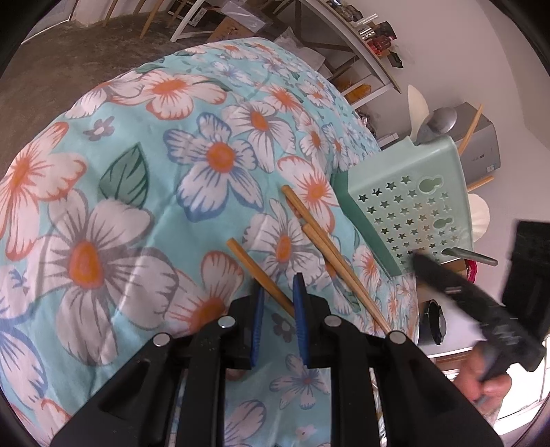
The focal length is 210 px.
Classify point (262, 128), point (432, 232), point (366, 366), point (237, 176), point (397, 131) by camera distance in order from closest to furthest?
1. point (366, 366)
2. point (237, 176)
3. point (262, 128)
4. point (432, 232)
5. point (397, 131)

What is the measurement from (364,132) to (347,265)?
33.6 cm

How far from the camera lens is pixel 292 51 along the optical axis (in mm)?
1019

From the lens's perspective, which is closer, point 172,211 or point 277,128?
point 172,211

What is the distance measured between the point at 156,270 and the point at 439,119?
0.738ft

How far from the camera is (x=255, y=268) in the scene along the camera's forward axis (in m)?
0.105

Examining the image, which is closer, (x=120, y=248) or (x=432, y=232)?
(x=120, y=248)

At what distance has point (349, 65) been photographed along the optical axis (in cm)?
126.7

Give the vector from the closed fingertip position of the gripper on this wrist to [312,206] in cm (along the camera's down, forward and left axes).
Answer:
(-5.5, 3.5, -3.0)

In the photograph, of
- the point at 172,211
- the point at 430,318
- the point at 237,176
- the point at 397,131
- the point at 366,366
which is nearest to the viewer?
the point at 366,366

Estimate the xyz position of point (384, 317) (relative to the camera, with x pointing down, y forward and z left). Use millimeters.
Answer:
(103, 216, -132)

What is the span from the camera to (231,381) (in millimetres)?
79

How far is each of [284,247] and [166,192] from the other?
0.237 feet

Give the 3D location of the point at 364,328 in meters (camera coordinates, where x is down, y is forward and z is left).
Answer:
(0.090, 0.170, -0.083)

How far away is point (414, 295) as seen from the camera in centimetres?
32.6

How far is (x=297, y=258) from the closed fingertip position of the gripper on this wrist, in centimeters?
2.3

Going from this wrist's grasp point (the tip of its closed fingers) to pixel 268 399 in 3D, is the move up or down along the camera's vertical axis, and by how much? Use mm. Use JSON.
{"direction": "down", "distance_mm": 55}

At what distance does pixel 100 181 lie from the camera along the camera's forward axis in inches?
2.48

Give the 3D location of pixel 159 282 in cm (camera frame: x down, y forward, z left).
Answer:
(2.0, 7.2, 4.5)

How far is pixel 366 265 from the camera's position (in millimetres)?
198

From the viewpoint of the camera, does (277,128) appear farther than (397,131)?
No

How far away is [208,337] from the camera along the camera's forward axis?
0.218 feet

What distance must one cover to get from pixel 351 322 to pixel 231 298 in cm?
10.9

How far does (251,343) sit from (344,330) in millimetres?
35

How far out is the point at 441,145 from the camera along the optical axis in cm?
12.6

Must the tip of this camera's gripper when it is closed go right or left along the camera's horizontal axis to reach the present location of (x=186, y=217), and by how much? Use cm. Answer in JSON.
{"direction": "left", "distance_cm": 3.9}

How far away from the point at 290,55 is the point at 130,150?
1.291ft
